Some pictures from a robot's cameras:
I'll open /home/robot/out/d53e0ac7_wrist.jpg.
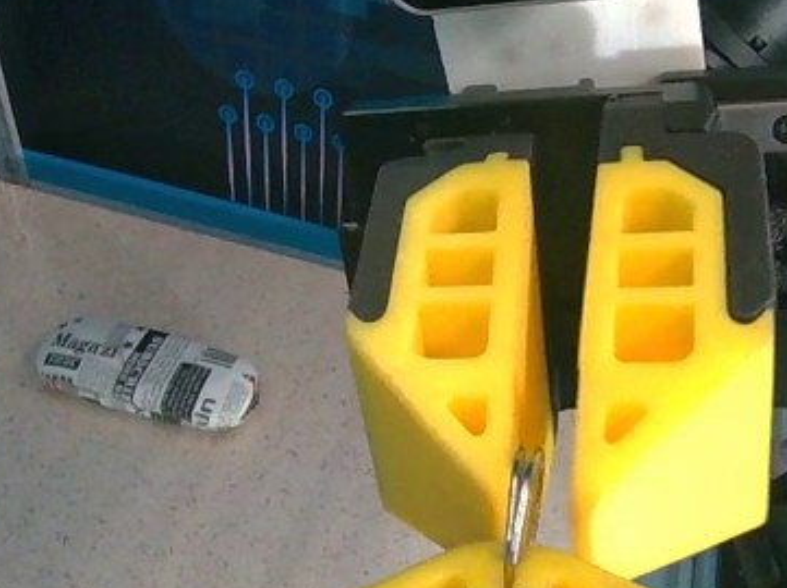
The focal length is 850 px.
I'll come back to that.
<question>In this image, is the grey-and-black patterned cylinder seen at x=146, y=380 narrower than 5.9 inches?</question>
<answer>Yes.</answer>
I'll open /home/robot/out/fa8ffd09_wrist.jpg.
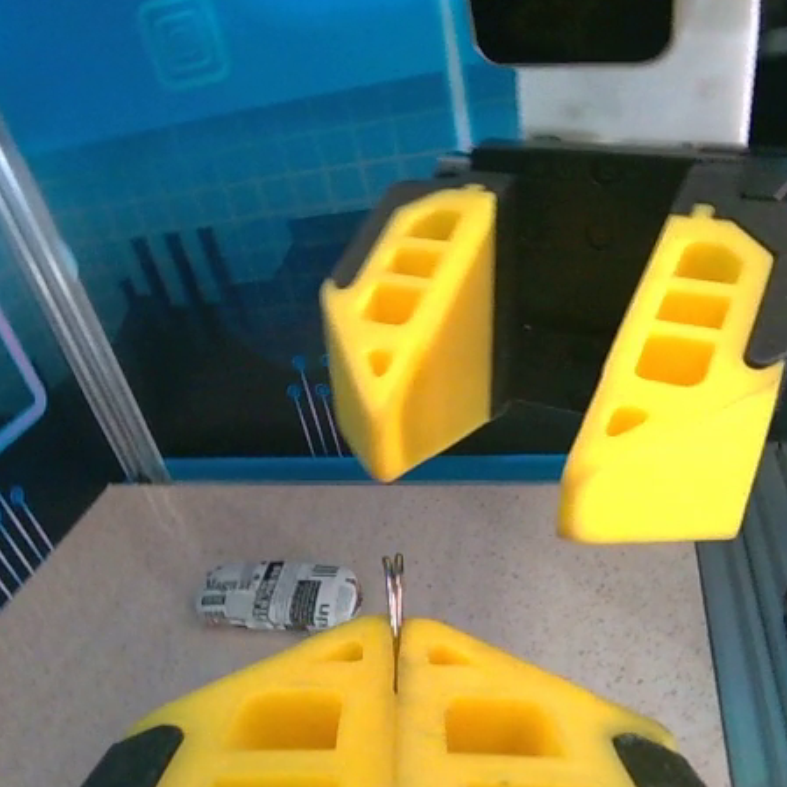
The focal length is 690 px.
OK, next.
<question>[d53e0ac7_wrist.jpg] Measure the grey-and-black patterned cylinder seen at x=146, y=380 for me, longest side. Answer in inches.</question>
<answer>~6.3 inches.</answer>
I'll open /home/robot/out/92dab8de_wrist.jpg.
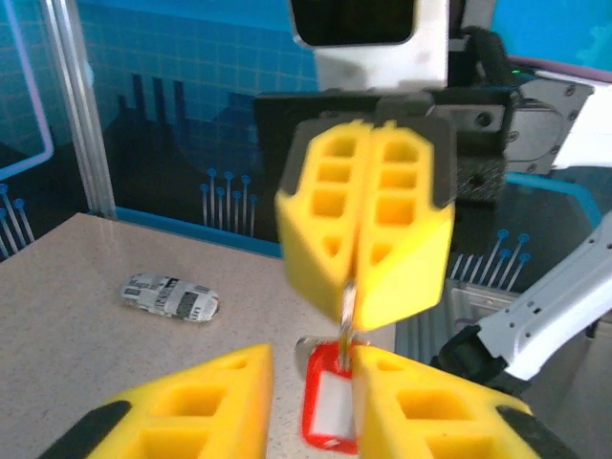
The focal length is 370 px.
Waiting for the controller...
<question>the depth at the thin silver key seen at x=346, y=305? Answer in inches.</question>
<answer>~3.6 inches.</answer>
